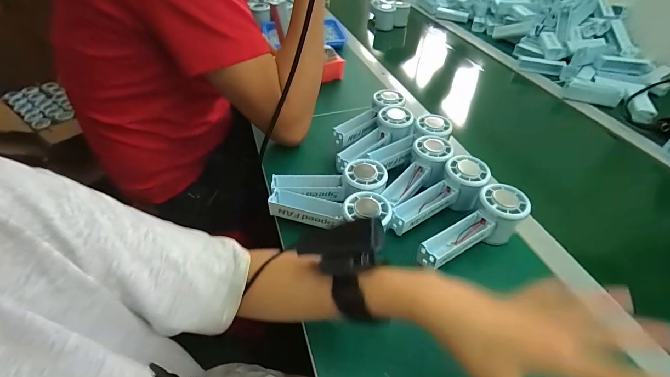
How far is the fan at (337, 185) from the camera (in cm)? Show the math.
Edge pixels: (272, 190), (387, 170)
Actual size ≈ 15.5 cm
Apparent size = sqrt((387 - 272)^2 + (190 - 170)^2) = 117 px
Focal length ≈ 320 px
Distance = focal length * actual size / apparent size = 320 * 15.5 / 117 = 42.4 cm
